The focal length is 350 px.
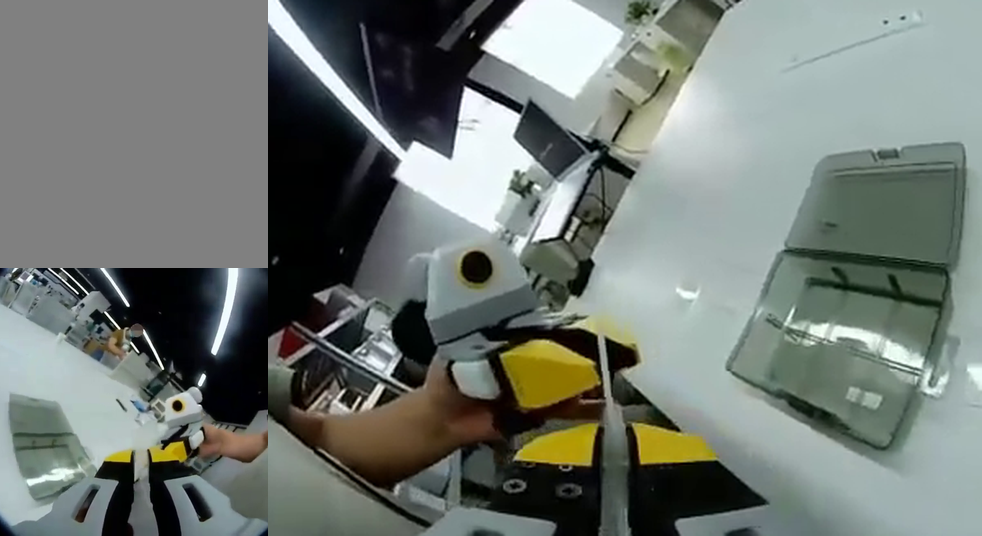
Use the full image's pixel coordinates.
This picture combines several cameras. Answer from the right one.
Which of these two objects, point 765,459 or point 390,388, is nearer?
point 765,459

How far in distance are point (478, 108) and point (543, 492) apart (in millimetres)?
4738

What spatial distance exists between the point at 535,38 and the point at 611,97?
4.924 feet

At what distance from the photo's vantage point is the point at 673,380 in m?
0.394

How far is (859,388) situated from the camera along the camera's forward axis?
7.97 inches

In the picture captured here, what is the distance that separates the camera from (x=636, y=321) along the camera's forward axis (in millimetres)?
538

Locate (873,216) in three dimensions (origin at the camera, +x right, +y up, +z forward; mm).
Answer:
(213, 44, 237)

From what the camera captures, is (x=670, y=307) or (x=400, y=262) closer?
(x=670, y=307)

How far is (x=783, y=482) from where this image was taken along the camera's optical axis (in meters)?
0.213

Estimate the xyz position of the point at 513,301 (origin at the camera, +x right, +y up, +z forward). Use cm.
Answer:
(-7.5, -2.3, 22.6)

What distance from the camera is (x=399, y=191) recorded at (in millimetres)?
3648

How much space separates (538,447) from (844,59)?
568mm

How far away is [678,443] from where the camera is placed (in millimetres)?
95

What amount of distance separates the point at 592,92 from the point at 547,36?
1.152 m

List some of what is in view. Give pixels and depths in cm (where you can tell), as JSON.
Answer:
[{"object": "clear case", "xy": [856, 304]}, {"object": "table", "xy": [967, 71]}, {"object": "divider", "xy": [611, 456], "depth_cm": 9.8}]

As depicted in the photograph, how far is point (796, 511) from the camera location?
0.188m

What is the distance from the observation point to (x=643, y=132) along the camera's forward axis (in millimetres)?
3949
